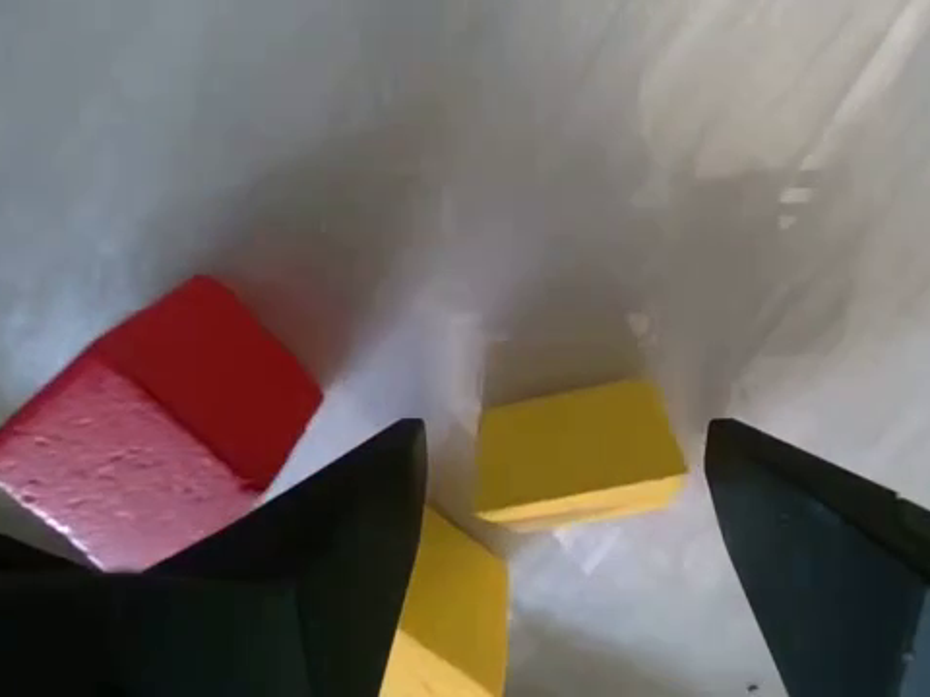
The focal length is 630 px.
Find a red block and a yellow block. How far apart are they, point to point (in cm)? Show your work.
Red block: at (140, 454), depth ≈ 8.8 cm
Yellow block: at (580, 454), depth ≈ 10.0 cm
Gap across the image ≈ 6.3 cm
Depth gap = 10.0 − 8.8 = 1.2 cm
Distance = √(gap across the image² + depth gap²) = √(6.3² + 1.2²) = 6.4 cm
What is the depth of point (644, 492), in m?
0.095
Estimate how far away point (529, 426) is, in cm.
10.8
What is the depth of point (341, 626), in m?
0.069
